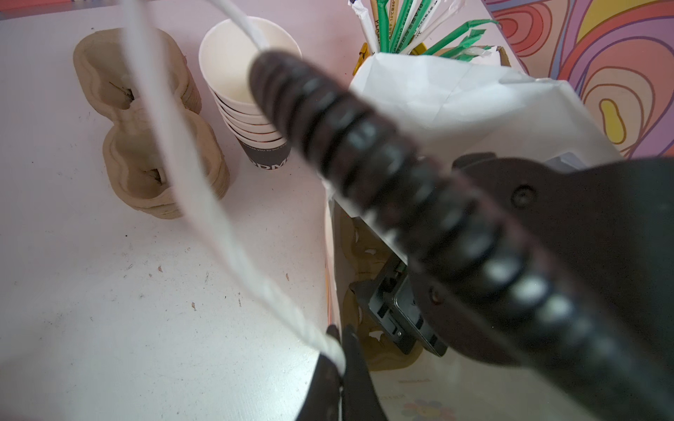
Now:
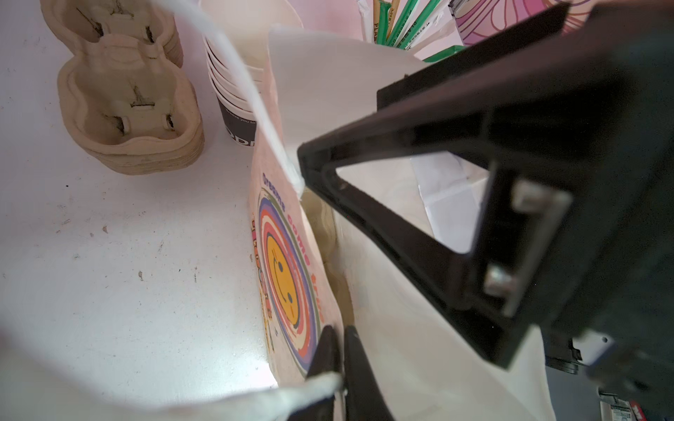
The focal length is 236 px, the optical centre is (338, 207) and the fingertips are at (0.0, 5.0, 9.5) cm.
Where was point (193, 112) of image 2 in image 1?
[214, 153]
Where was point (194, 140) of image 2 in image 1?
[219, 178]
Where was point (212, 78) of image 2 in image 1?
[224, 119]
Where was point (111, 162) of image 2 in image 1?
[153, 212]
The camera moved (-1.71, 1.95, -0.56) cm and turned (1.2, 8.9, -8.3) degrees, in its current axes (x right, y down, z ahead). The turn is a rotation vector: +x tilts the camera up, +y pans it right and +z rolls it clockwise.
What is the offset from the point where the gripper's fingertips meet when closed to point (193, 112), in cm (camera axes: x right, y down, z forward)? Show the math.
In image 1: (214, 153)
Lens distortion: small
With the camera's turn undone = (214, 153) rotated by (-1.2, -8.9, 8.3) degrees = (174, 131)
Parallax in x = 174 - 193 = -19 px
Pixels from centre = 174 - 338 = -164 px
Depth = (focal length · move right - pixels from centre · move ahead) / parallax = (236 · (-1.71) - (-164) · (-0.56)) / (-19) = (-403.56 - 91.84) / (-19) = -495.4 / (-19) = 26.1 cm
Right of the camera ≈ -16.1 cm
Down from the camera ≈ -9.8 cm
From the fingertips = (right, down, depth) - fingertips = (-16.1, -9.8, 26.1) - (0.0, 5.0, 9.5) = (-16.1, -14.8, 16.6) cm
Is that point where the fingertips would close? no
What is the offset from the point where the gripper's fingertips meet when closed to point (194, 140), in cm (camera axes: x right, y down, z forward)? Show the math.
In image 1: (219, 178)
Lens distortion: small
With the camera's turn undone = (219, 178) rotated by (-1.2, -8.9, 8.3) degrees = (175, 159)
Parallax in x = 175 - 194 = -19 px
Pixels from centre = 175 - 338 = -163 px
Depth = (focal length · move right - pixels from centre · move ahead) / parallax = (236 · (-1.71) - (-163) · (-0.56)) / (-19) = (-403.56 - 91.28) / (-19) = -494.84 / (-19) = 26.0 cm
Right of the camera ≈ -15.8 cm
Down from the camera ≈ -6.9 cm
From the fingertips = (right, down, depth) - fingertips = (-15.8, -6.9, 26.0) - (0.0, 5.0, 9.5) = (-15.8, -11.9, 16.5) cm
Is that point where the fingertips would close? no
